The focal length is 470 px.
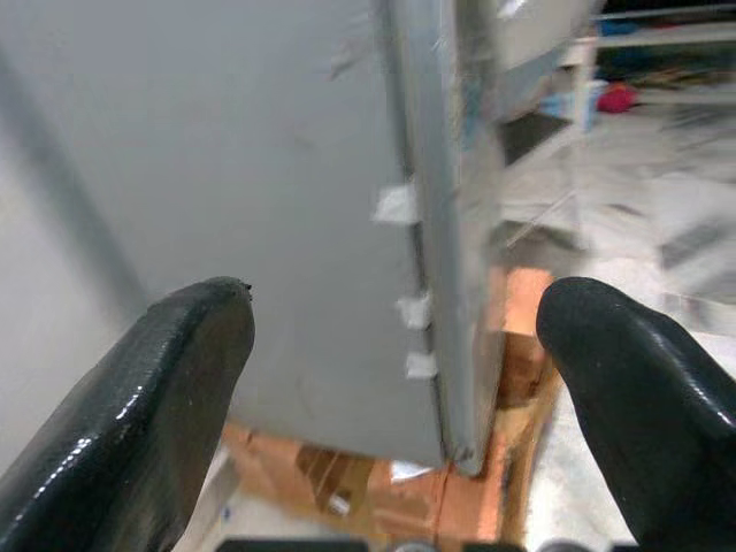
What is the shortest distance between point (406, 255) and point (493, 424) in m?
0.643

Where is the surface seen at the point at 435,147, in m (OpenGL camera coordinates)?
(0.050, 0.100, -0.370)

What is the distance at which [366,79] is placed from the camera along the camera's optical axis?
342 millimetres

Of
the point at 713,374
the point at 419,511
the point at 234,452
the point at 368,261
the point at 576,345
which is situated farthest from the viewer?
the point at 234,452

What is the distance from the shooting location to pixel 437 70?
33.1 cm

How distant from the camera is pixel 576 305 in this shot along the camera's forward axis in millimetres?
94

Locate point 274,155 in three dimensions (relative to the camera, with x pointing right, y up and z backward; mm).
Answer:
(-86, 105, -412)

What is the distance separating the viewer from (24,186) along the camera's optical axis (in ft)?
1.854

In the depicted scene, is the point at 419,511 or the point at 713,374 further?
the point at 419,511

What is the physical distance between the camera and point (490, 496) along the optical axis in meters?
0.781

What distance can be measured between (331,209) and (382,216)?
4.8 cm

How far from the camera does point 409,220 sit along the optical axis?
0.408 meters

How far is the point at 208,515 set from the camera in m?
0.876

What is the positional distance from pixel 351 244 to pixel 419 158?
4.33 inches

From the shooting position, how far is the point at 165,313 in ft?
0.243

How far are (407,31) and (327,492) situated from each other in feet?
2.574

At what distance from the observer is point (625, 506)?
0.077 metres

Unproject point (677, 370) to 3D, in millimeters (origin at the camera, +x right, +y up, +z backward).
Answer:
(44, -14, -67)

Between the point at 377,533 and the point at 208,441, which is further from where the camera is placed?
the point at 377,533

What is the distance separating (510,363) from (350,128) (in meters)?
0.711

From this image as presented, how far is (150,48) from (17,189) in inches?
12.10

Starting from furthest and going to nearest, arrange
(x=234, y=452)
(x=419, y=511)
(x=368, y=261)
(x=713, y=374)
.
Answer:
1. (x=234, y=452)
2. (x=419, y=511)
3. (x=368, y=261)
4. (x=713, y=374)
